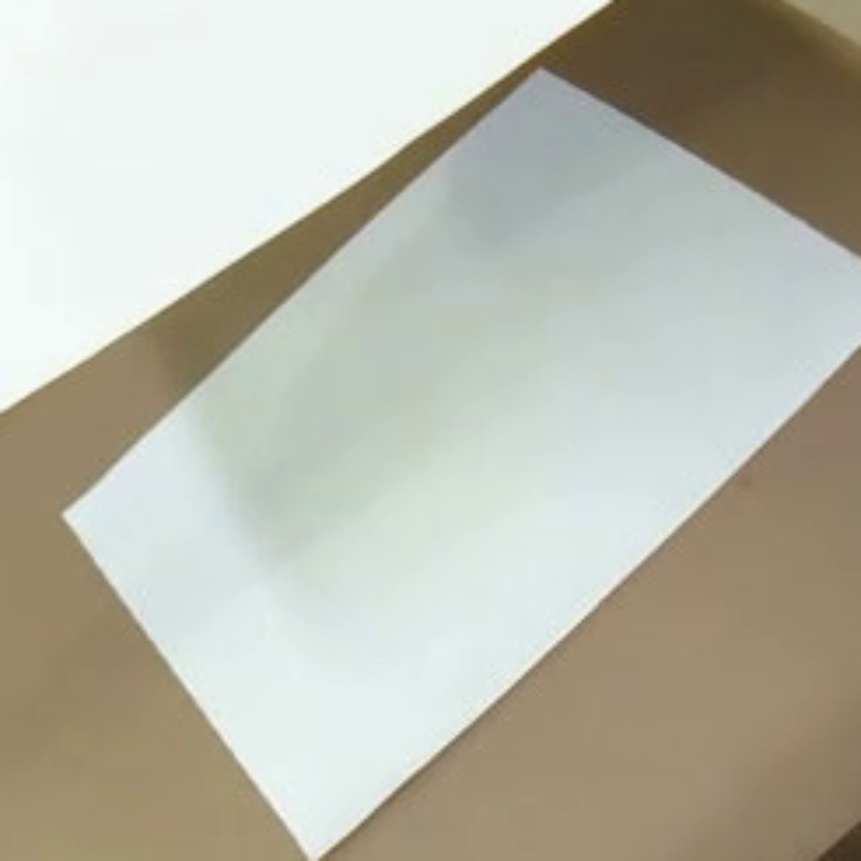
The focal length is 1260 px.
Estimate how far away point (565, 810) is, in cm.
40.2
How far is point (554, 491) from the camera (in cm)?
44.9
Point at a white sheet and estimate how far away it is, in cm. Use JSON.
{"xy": [579, 320], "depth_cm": 47.4}
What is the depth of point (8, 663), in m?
0.53
